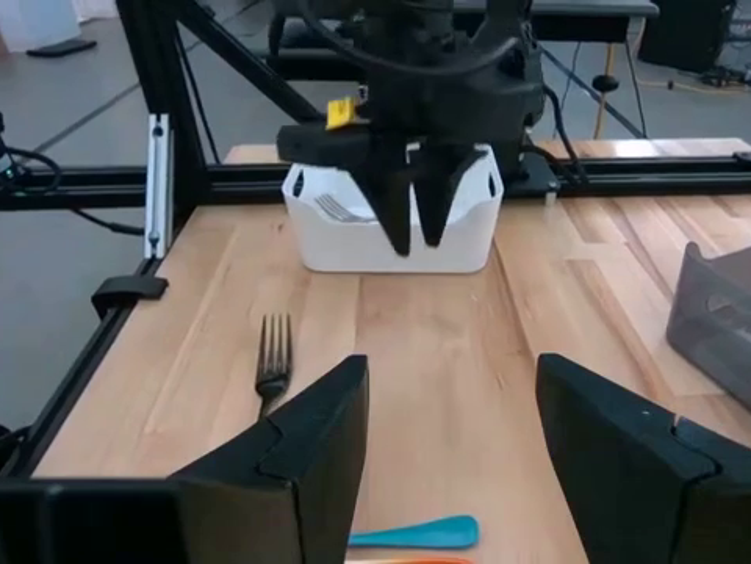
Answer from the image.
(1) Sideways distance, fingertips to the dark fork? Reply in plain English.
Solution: The lateral shift required before the jaws line up with the dark fork is 12.2 centimetres left.
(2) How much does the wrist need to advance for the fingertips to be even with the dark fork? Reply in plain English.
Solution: In the pointing direction, the distance still to close between the jaws and the dark fork is 27.7 centimetres.
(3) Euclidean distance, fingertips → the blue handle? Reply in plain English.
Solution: Measured from the fingertips, the blue handle is 20.7 centimetres away.
